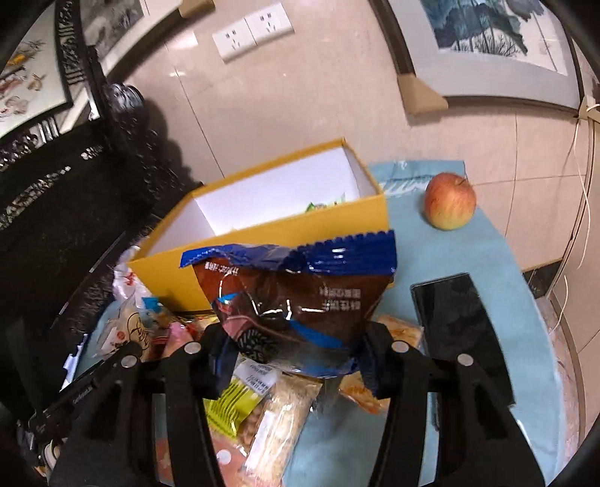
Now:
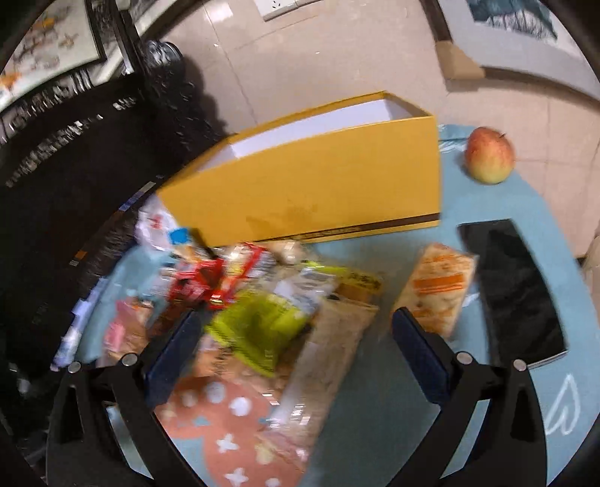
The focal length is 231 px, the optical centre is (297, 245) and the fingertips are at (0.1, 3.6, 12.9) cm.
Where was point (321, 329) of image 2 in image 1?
[276, 402]
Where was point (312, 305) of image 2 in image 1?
[264, 388]
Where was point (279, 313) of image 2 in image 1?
[238, 395]
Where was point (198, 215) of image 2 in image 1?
[167, 286]
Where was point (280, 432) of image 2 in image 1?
[254, 475]
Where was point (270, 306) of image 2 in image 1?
[231, 388]
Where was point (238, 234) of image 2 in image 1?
[205, 303]
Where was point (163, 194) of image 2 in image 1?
[133, 265]
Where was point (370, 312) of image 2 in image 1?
[315, 388]
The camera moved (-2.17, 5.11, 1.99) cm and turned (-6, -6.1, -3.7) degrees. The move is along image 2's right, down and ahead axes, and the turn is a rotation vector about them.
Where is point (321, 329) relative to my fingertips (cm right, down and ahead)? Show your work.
Match in image 1: (276, 402)
Lens distortion: too large to triangulate
Depth by eye ~ 13.5 cm
Right of the camera ~ 1.5 cm
Down from the camera ~ 5.2 cm
From the fingertips = (right, down, depth) - fingertips = (1.5, 5.2, 13.5) - (0.1, 3.6, 12.9) = (1.4, 1.6, 0.6) cm
Between the fingers? maybe
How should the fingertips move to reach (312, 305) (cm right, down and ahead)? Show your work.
Match in image 1: (264, 388)
Lens distortion: too large to triangulate
Depth by eye ~ 15.9 cm
Right of the camera = (x - centre x) * depth / focal length = (312 - 297) * 15.9 / 231 = 1.0 cm
Down from the camera = (y - centre y) * depth / focal length = (305 - 245) * 15.9 / 231 = 4.1 cm
From the fingertips = (right, down, depth) - fingertips = (1.0, 4.1, 15.9) - (0.1, 3.6, 12.9) = (0.9, 0.5, 3.0) cm
Between the fingers? no
